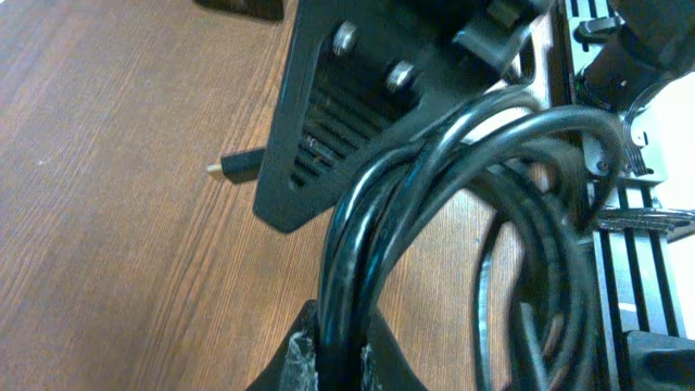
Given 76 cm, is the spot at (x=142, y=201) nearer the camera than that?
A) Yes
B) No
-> A) Yes
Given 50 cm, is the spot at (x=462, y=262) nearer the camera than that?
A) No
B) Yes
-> B) Yes
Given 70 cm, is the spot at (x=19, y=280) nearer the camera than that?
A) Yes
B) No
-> A) Yes
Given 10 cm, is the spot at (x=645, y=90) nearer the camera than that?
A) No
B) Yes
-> A) No
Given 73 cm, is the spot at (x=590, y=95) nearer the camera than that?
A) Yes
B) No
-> A) Yes
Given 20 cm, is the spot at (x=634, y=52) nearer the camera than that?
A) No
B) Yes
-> A) No
